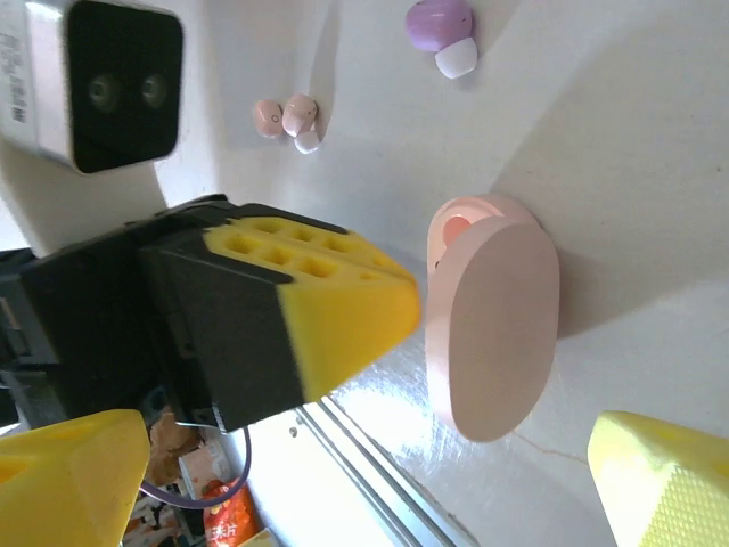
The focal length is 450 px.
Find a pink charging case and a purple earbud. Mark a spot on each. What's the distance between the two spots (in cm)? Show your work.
Pink charging case: at (492, 312), depth ≈ 11.1 cm
Purple earbud: at (439, 25), depth ≈ 12.8 cm
Difference in the image plane ≈ 8.2 cm
Depth difference = 12.8 - 11.1 = 1.7 cm
Total distance = √(difference in the image plane² + depth difference²) = √(8.2² + 1.7²) = 8.4 cm
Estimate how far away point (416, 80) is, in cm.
15.9
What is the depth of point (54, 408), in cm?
11.4
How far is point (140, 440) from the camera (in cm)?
9.3
